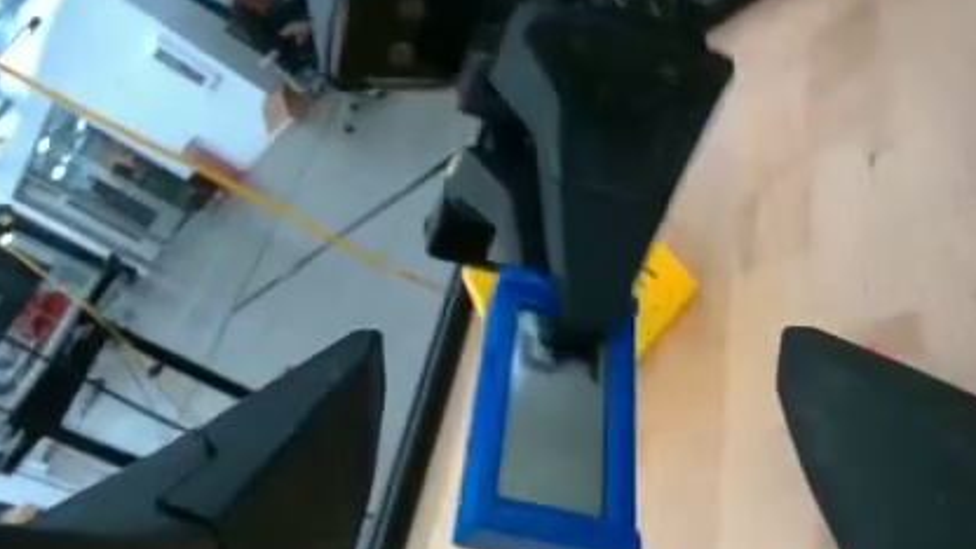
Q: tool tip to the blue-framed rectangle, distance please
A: 5.4 centimeters
